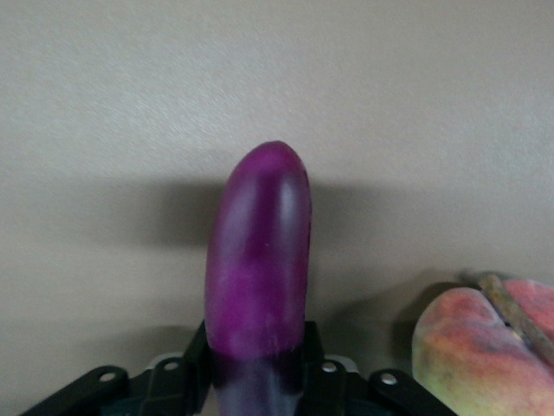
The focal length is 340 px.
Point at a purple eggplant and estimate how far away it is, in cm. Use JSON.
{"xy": [256, 264], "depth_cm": 11.3}
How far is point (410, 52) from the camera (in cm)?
15.3
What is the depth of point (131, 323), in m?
0.15
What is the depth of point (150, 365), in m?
0.12
